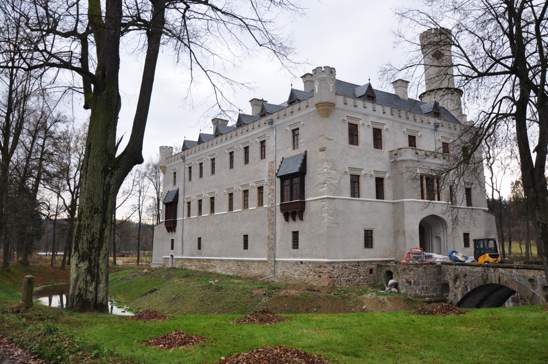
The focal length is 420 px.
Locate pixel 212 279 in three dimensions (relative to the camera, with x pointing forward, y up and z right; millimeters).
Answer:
(26841, -6305, -3934)

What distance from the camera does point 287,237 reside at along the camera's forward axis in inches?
988

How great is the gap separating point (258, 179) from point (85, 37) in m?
19.1

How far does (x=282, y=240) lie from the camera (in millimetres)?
25420

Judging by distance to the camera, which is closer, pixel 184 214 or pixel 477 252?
pixel 477 252

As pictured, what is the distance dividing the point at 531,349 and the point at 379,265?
15.8 metres

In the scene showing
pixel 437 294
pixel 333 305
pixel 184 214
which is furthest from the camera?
pixel 184 214

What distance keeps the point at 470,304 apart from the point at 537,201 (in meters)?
12.4

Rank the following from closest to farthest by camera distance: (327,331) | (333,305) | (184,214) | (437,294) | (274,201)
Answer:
(327,331) < (333,305) < (437,294) < (274,201) < (184,214)

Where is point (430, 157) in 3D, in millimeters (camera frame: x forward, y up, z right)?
(25672, 1532, 9659)

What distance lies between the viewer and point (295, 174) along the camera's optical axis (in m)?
24.3

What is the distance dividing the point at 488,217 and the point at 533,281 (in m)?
13.8

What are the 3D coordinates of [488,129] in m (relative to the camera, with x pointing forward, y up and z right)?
(11.07, 1.40, 5.72)

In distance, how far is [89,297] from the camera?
10.3 m

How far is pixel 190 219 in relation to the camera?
36.4 metres

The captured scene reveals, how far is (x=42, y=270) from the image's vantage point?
111ft

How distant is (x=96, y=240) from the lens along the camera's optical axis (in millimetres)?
10343

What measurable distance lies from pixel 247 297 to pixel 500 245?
28.9 metres

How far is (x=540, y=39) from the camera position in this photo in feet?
33.3

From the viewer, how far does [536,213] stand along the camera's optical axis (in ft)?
35.4

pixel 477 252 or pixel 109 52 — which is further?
pixel 477 252

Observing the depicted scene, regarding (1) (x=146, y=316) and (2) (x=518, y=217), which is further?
(2) (x=518, y=217)

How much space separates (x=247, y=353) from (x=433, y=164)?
72.1ft
